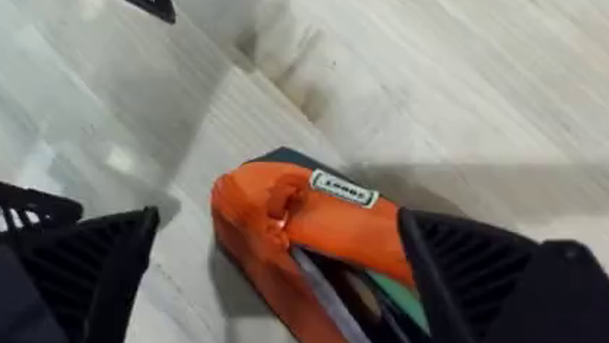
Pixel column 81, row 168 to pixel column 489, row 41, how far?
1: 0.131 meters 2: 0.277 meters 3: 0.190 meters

2

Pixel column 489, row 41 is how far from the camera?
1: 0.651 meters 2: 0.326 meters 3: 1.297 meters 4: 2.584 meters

2

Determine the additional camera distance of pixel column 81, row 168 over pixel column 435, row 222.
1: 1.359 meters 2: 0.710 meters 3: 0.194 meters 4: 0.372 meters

3

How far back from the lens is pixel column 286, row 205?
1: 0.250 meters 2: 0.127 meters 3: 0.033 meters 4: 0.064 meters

1

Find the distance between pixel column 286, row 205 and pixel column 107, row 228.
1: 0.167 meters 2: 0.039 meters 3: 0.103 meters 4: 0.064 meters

3

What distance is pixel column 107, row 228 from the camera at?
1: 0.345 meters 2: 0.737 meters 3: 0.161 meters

3

